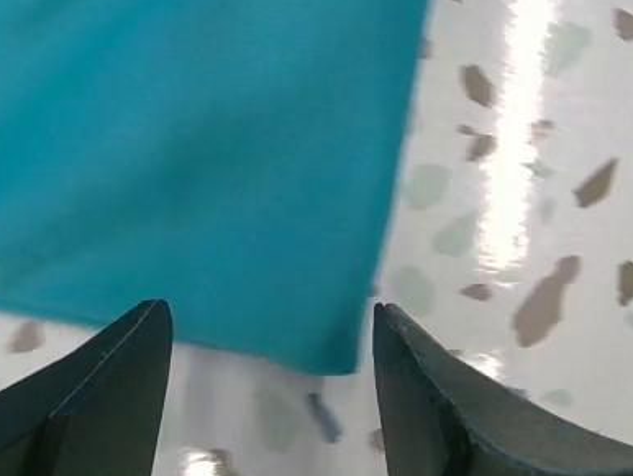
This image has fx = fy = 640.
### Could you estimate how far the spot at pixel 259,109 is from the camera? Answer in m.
about 0.180 metres

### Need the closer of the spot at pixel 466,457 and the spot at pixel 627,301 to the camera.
the spot at pixel 466,457

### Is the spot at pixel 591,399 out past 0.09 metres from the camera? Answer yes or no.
yes

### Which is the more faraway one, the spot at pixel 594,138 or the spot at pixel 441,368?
the spot at pixel 594,138

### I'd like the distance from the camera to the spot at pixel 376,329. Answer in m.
about 0.145 metres

